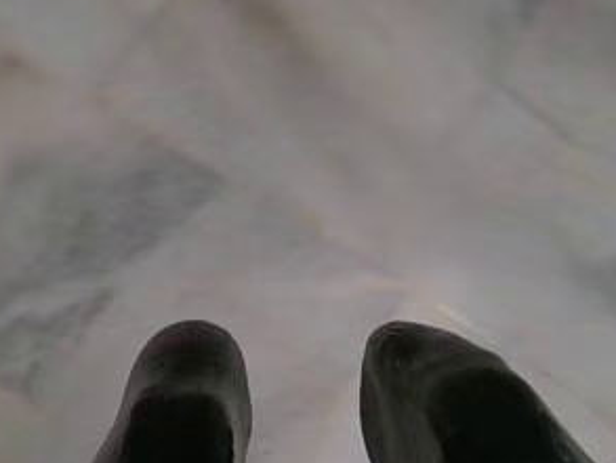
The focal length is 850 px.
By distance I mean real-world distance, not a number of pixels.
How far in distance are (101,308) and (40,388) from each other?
0.083 meters

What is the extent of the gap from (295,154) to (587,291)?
27.2 centimetres

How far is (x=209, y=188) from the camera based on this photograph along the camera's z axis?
73.3 centimetres

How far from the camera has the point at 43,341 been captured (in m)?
0.681

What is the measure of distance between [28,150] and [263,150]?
0.214 m

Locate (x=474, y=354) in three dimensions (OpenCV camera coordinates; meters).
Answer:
(0.018, 0.013, 0.093)

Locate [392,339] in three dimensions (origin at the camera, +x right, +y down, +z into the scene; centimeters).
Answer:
(1.0, 1.3, 10.5)

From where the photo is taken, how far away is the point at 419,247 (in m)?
0.725

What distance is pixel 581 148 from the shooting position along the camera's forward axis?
0.799m

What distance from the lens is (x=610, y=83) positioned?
33.13 inches

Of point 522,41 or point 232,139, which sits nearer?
point 232,139

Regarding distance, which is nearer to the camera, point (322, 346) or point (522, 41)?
point (322, 346)

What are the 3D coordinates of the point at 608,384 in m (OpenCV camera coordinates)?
(0.241, 0.124, 0.703)

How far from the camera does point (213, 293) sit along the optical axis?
2.297 ft

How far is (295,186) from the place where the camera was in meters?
0.737

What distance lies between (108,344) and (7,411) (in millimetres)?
99

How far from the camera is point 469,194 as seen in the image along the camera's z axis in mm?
752

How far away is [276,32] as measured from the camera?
2.648ft

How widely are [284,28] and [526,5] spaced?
0.238m

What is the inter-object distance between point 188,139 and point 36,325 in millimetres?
210
